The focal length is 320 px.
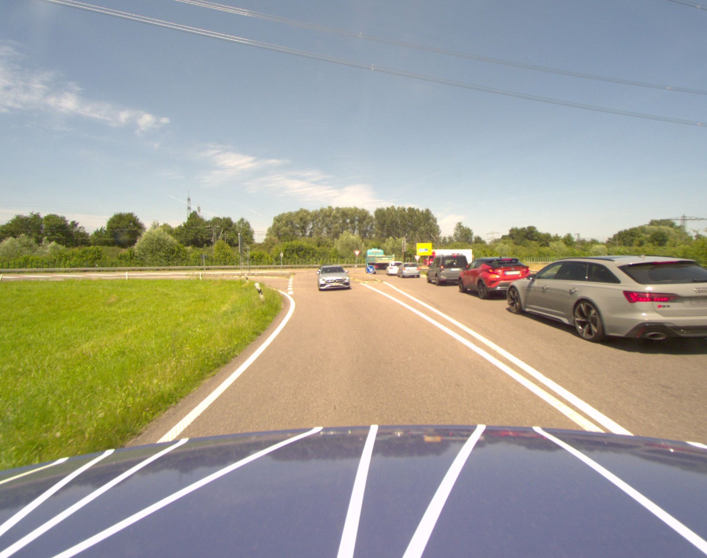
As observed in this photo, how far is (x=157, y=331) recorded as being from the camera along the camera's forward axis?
10.8 metres

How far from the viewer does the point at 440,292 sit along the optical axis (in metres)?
15.8

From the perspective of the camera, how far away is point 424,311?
33.5ft

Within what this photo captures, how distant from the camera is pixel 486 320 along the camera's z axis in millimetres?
8266

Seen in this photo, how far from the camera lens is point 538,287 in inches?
273

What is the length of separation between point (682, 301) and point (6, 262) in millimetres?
76203

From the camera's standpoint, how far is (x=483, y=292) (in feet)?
35.9

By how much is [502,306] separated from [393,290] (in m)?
7.64

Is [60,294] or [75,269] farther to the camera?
[75,269]

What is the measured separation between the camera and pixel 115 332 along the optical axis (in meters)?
10.8

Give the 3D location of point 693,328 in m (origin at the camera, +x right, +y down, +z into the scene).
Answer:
(4.74, 0.69, 4.10)

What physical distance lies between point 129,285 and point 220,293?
16108 mm

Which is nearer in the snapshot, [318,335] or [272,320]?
[318,335]

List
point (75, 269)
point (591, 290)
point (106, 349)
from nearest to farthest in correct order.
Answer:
point (591, 290), point (106, 349), point (75, 269)

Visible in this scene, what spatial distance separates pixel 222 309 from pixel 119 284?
2508cm

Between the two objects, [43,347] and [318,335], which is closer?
[318,335]

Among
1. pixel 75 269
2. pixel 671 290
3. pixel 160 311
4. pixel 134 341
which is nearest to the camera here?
pixel 671 290

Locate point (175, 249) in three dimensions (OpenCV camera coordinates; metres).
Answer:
(-31.09, -5.30, 58.21)

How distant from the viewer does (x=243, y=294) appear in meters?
20.6

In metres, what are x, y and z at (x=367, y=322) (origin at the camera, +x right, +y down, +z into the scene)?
(0.41, 1.19, 8.78)

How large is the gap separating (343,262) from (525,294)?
2244 inches

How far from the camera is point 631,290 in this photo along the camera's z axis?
179 inches

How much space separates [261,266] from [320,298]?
45738mm
